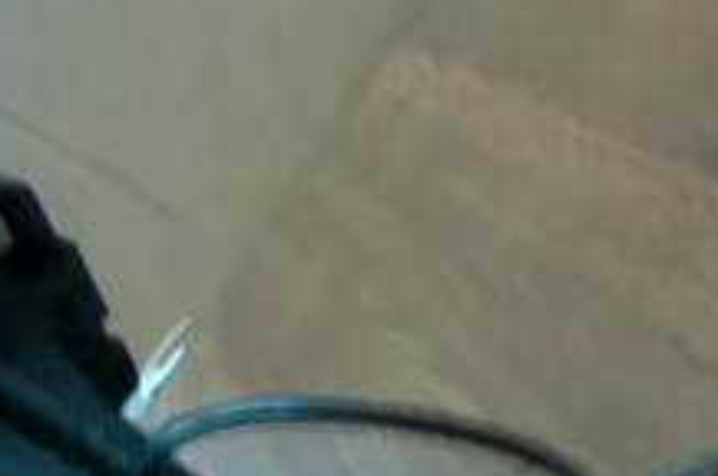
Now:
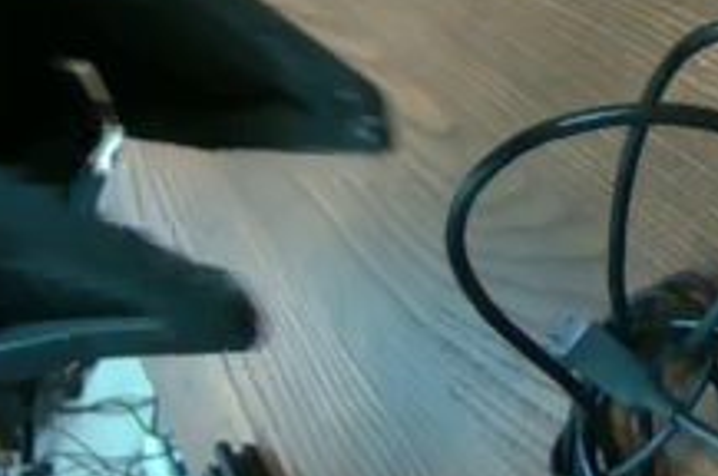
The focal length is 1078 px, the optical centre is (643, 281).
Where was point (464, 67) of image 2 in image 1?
[513, 387]
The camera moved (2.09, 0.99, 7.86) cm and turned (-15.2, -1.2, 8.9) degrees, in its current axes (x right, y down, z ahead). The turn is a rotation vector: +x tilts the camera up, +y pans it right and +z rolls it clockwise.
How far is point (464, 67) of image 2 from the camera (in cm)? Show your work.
Same point in image 1: (513, 387)
Lens distortion: small
Corrected for the turn = (513, 387) rotated by (15.2, 1.2, -8.9) degrees = (531, 118)
Parallax in x = 531 - 464 = 67 px
Pixels from centre = 531 - 643 = -112 px
Depth = (focal length × move right - pixels from centre × move ahead) / parallax = (1078 × 2.09 - (-112) × 7.86) / 67 = (2253.02 - (-880.32)) / 67 = 3133.34 / 67 = 46.8 cm
